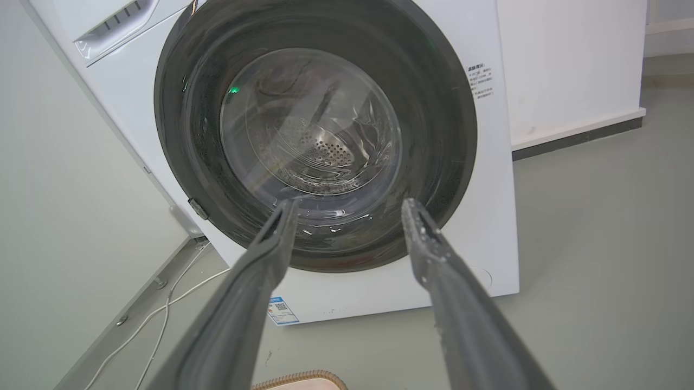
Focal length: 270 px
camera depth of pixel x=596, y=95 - 33.3 in
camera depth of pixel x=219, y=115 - 16.6 in
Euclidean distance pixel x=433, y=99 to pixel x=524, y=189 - 29.1 in
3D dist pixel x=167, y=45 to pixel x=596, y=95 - 47.0 in
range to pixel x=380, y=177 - 18.3 in
